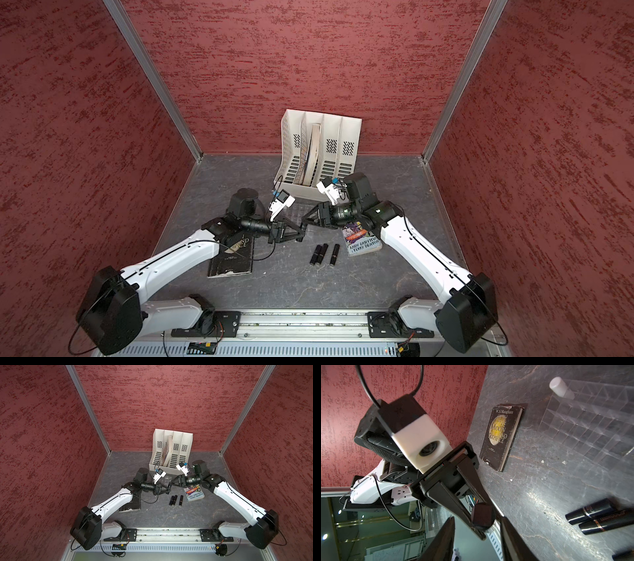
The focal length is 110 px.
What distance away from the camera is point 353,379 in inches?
16.54

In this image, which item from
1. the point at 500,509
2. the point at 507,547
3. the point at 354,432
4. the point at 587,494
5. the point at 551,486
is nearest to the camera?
the point at 507,547

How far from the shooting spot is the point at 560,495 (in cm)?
25.4

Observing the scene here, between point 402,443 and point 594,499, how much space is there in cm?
31.9

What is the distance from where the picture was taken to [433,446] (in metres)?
0.10

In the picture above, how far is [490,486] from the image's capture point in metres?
0.46

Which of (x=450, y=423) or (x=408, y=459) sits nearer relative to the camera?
(x=408, y=459)

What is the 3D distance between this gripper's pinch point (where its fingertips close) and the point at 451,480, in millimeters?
74

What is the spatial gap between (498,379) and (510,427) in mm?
250

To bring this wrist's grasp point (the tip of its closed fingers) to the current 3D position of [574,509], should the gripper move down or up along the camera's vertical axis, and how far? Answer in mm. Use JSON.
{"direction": "down", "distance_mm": 45}

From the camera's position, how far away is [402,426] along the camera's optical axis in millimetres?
78

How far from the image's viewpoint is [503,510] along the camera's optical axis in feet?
1.28

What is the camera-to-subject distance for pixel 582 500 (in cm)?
22.3

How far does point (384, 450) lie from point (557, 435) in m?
0.36

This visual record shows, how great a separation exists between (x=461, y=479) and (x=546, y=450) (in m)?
0.24

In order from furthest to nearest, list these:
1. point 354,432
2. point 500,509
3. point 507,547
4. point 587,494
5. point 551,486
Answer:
1. point 354,432
2. point 500,509
3. point 551,486
4. point 587,494
5. point 507,547

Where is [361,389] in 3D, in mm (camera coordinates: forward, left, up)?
(440, 459, 268)

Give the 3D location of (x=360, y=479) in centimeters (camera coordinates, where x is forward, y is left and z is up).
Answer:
(30.3, 31.9, -4.8)

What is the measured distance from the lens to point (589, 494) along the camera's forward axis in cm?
21.6

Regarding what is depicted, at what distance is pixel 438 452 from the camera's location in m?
0.11

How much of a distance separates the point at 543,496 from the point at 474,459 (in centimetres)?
22.2

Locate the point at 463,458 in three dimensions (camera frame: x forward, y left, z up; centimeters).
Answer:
(15.1, 1.6, 0.3)

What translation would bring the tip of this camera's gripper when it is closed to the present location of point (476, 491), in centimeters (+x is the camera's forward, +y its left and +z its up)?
(3.7, -0.1, 1.6)

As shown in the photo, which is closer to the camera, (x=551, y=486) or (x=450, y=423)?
(x=551, y=486)

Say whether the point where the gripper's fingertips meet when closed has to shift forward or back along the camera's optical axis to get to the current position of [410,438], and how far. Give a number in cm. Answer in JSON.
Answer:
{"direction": "back", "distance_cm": 1.7}

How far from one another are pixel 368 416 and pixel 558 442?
0.37m

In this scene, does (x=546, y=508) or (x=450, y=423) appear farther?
(x=450, y=423)
